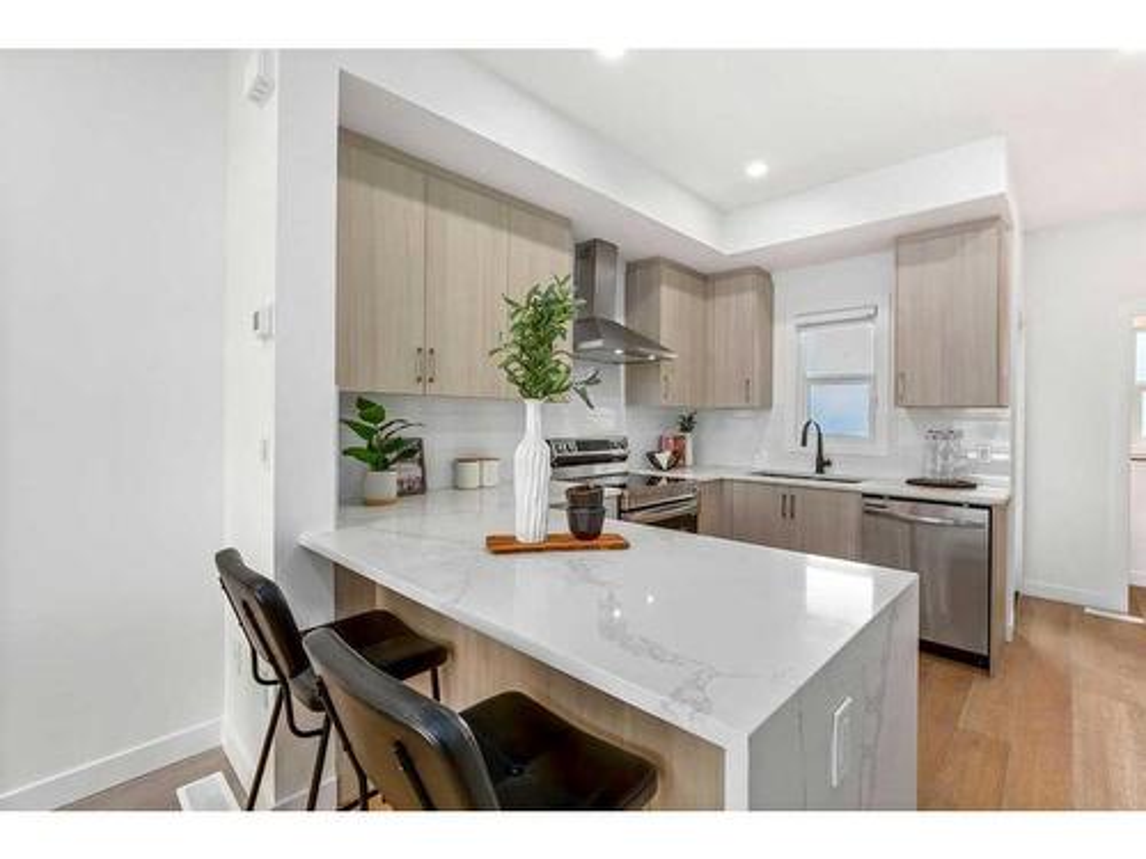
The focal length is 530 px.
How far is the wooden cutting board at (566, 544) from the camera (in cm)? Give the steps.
Opposite edges: (484, 544), (629, 542)
True size: about 40.1 cm
Size in the image = sqrt((629 - 484)^2 + (544 - 542)^2) = 145 px
Distance from the camera = focal length * true size / size in the image = 530 * 40.1 / 145 = 146.6 cm
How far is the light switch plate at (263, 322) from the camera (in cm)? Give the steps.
Opposite edges: (261, 306), (261, 339)
True size: about 10.5 cm
Size in the image = 339 - 306 = 33 px
Distance from the camera = focal length * true size / size in the image = 530 * 10.5 / 33 = 168.6 cm
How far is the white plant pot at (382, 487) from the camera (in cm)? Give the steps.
Opposite edges: (379, 470), (379, 505)
True size: about 14.6 cm
Size in the image = 505 - 470 = 35 px
Distance from the camera = focal length * true size / size in the image = 530 * 14.6 / 35 = 221.1 cm
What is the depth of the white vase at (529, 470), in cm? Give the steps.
Opposite edges: (532, 399), (531, 543)
True size: about 39.8 cm
Size in the image = sqrt((532 - 531)^2 + (543 - 399)^2) = 144 px
Distance from the camera = focal length * true size / size in the image = 530 * 39.8 / 144 = 146.5 cm
